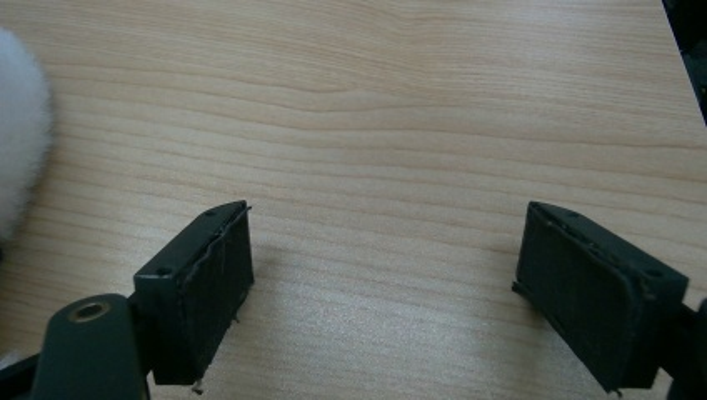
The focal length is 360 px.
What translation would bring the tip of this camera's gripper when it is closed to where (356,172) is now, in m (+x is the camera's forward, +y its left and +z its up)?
(0.011, 0.008, 0.016)

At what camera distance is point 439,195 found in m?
0.120

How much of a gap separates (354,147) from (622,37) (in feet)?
0.425

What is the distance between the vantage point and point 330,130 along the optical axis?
0.132m

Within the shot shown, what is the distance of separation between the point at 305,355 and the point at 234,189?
2.27 inches

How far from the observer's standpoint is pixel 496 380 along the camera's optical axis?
0.096m

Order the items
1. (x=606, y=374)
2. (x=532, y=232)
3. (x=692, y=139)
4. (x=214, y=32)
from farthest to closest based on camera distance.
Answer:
(x=214, y=32) > (x=692, y=139) > (x=532, y=232) > (x=606, y=374)

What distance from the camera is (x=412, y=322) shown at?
101 mm

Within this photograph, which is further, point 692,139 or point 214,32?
point 214,32

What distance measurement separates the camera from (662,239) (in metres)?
0.115

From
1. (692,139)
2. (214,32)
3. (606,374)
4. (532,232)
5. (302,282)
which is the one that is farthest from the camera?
(214,32)

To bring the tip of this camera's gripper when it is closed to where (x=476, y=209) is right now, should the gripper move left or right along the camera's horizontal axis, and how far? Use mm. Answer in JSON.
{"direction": "right", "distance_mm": 32}

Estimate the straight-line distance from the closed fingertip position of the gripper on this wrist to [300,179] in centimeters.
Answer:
3.1

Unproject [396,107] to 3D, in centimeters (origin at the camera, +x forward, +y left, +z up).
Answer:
(13.7, -1.6, 3.5)

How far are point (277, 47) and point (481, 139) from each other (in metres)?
0.090

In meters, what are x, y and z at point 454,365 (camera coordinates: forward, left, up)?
(0.096, -0.027, -0.044)

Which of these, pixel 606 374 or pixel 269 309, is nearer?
pixel 606 374

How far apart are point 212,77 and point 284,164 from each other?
0.051 meters

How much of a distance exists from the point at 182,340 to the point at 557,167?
4.97 inches

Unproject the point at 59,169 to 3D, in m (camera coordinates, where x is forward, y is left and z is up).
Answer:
(0.126, 0.103, 0.011)

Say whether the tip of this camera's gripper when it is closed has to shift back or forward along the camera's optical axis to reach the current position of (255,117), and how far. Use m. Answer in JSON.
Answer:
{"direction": "forward", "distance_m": 0.021}

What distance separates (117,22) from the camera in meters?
0.160

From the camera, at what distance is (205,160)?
12.4 centimetres

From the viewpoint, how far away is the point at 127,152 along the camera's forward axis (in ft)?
0.411

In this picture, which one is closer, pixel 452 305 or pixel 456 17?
pixel 452 305

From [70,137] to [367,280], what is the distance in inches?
4.73

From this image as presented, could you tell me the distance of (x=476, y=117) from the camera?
0.446ft
